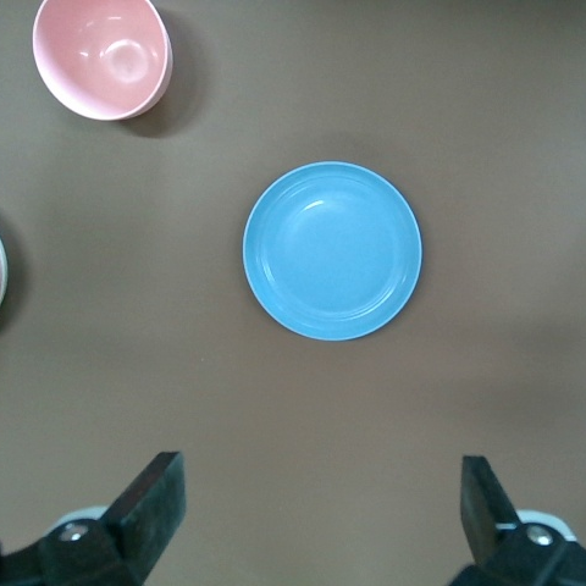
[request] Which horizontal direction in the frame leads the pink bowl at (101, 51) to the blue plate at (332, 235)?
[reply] right
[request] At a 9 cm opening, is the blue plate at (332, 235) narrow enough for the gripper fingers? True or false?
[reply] false
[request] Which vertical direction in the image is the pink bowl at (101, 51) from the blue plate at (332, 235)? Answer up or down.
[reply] up
